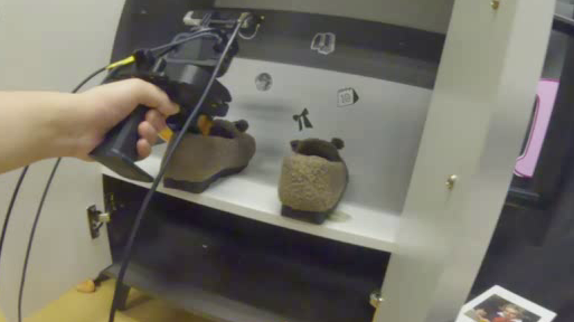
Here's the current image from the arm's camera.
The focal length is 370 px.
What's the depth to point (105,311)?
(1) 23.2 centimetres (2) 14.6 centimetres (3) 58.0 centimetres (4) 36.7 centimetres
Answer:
3
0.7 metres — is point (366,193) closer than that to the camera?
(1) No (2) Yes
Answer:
2
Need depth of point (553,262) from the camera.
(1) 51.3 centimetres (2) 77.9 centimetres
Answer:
2
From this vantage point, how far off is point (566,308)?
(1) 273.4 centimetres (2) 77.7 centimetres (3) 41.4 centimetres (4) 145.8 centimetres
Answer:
2
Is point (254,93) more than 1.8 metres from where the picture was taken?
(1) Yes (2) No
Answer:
2
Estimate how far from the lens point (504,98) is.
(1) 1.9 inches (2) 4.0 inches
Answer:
2
